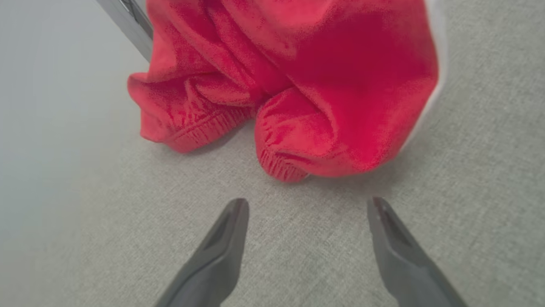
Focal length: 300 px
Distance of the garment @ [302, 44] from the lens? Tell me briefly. I'd say 12.0 cm.
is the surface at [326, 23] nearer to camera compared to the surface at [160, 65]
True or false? true
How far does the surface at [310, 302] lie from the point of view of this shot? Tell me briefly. Approximately 12.0 cm.
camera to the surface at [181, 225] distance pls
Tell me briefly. The camera is 18.4 cm from the surface at [181, 225].
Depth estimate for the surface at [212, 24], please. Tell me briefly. That's 16.8 cm.
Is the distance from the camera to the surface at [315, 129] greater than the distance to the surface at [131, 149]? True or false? false
